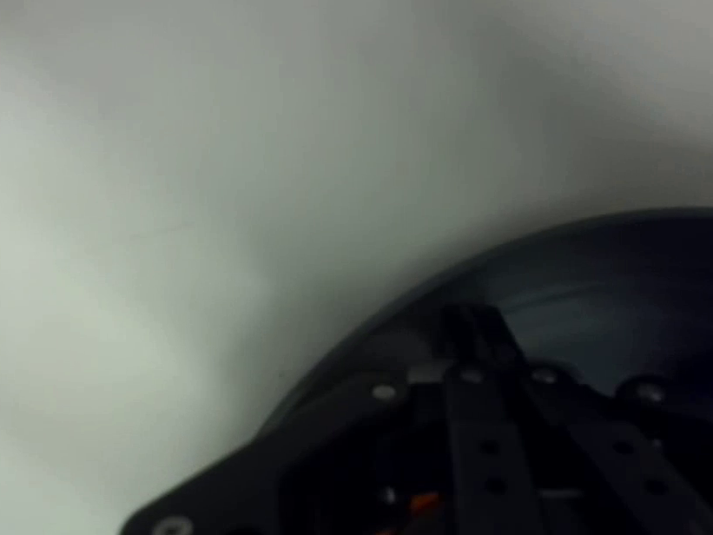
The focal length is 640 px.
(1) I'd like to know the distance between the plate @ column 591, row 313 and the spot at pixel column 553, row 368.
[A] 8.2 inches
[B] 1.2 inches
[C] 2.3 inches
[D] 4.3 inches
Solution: [C] 2.3 inches
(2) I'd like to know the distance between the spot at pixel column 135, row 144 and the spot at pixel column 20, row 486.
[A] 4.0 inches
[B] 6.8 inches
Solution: [A] 4.0 inches
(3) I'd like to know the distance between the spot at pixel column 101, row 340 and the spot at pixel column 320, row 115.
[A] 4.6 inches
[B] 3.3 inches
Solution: [B] 3.3 inches
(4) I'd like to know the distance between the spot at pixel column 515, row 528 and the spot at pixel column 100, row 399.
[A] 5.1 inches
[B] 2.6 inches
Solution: [A] 5.1 inches
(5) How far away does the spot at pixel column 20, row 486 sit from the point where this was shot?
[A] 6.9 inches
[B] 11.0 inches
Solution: [A] 6.9 inches
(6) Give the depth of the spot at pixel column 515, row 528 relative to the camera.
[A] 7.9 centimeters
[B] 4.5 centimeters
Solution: [A] 7.9 centimeters
